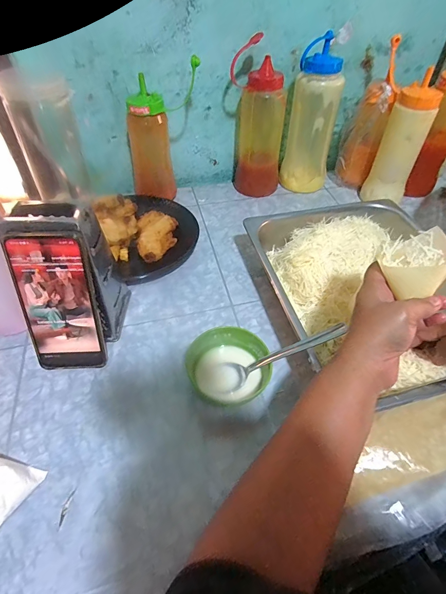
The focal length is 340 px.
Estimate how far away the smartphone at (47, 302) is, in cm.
36.9
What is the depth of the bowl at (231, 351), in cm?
38.6
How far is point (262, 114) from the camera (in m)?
0.574
